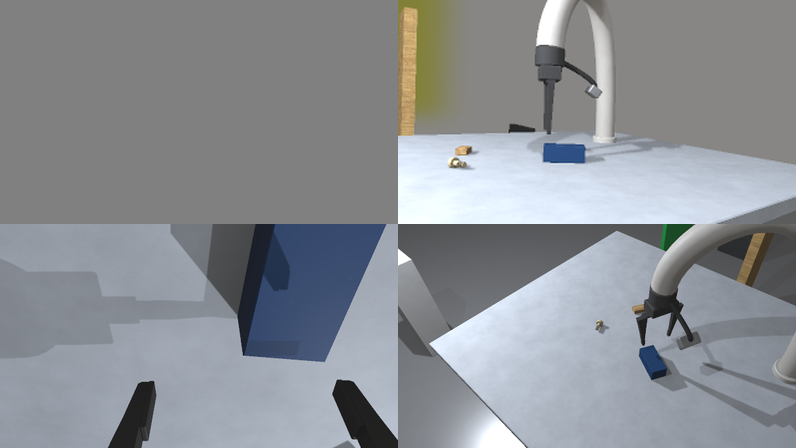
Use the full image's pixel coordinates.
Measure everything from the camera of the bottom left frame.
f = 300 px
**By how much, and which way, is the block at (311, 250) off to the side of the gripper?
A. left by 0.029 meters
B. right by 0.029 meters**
B.

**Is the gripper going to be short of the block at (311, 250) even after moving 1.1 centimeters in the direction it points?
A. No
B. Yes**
B.

